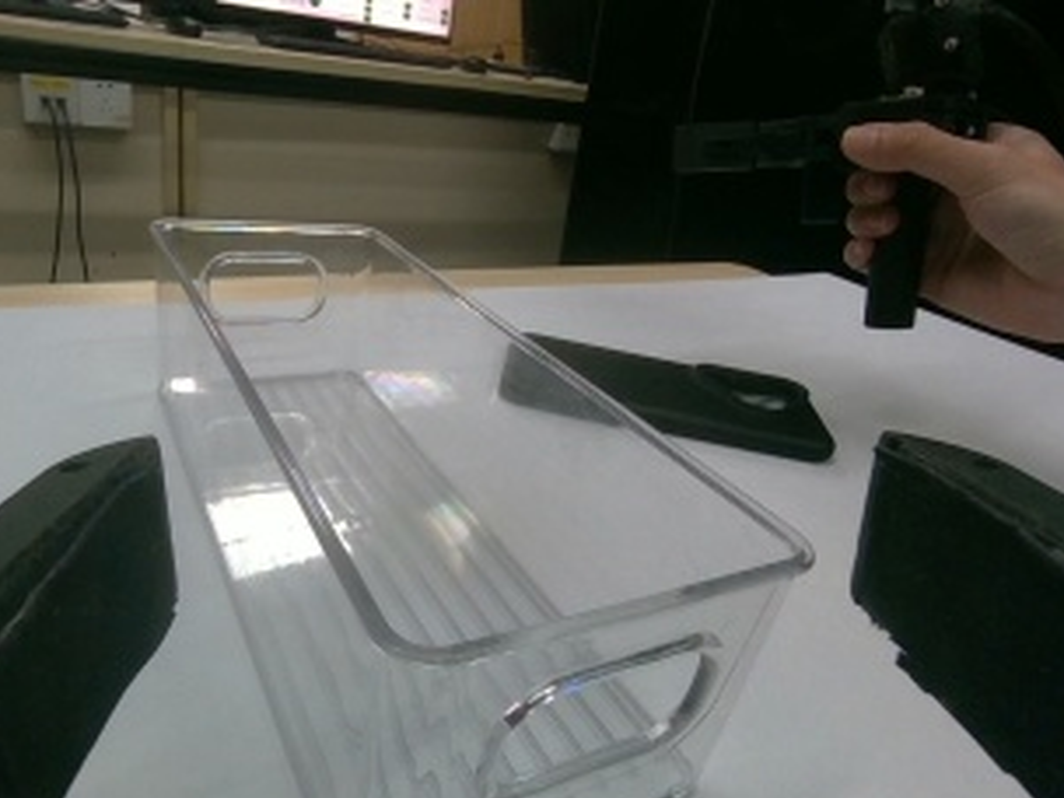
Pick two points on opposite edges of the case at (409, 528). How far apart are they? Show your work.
Real size ≈ 12.9 cm
Edges: (275, 714), (538, 351)
Apparent size = √((538 - 275)² + (714 - 351)²) = 448 px
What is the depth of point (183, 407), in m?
0.295
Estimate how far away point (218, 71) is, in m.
1.056
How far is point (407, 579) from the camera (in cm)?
24.8
